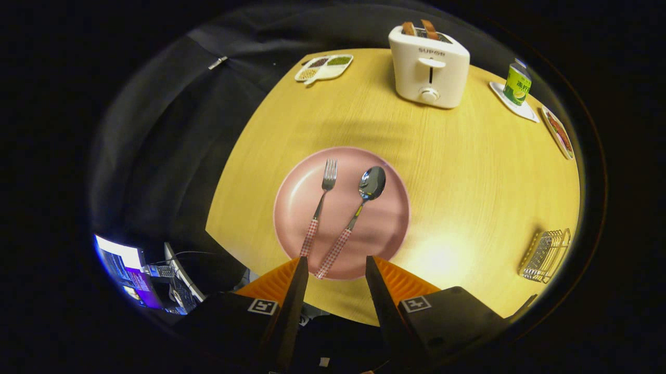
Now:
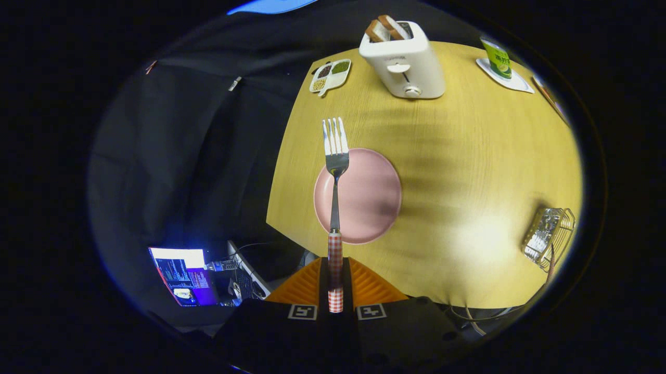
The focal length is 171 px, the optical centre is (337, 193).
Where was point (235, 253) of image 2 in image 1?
[172, 259]
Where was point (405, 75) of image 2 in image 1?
[432, 73]
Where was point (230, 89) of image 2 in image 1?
[210, 67]
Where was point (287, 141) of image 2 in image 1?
[250, 131]
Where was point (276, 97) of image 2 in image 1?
[251, 86]
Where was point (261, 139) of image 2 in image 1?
[220, 129]
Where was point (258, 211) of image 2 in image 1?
[198, 214]
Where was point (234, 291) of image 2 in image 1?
[175, 298]
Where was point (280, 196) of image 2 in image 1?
[227, 197]
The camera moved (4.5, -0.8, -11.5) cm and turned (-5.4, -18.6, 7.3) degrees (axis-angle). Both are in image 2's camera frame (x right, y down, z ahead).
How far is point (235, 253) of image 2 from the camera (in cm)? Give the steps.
Match in image 1: (172, 259)
Lens distortion: too large to triangulate
Depth by eye ≈ 82.6 cm
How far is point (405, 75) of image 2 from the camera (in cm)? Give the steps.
Match in image 1: (432, 73)
Lens distortion: too large to triangulate
Depth by eye ≈ 21.6 cm
